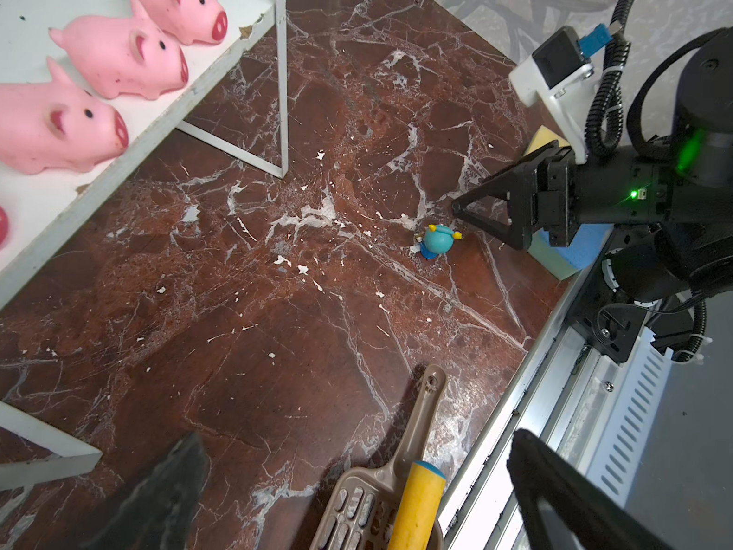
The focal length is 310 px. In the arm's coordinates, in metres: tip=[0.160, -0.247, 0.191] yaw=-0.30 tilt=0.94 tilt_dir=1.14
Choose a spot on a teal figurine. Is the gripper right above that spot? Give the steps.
Teal figurine: pixel (438, 238)
Going straight down, the gripper lands at: (312, 443)
Offset right in the picture ~ 0.116 m
Offset up in the picture ~ 0.176 m
Picture right, in the arm's axes = (cos(yaw), sin(yaw)) = (cos(-0.30), sin(-0.30)) = (0.955, -0.296)
Picture up, in the arm's axes = (-sin(yaw), cos(yaw)) = (0.296, 0.955)
Move = offset right * picture right + offset up * picture up = 0.116 * (0.955, -0.296) + 0.176 * (0.296, 0.955) = (0.163, 0.134) m
Target = tip + move = (0.160, -0.247) + (0.163, 0.134) = (0.323, -0.113) m
Length of the move = sqrt(0.163**2 + 0.134**2) = 0.211 m
Lined up (within 0.02 m)? 0.211 >= 0.02, so no
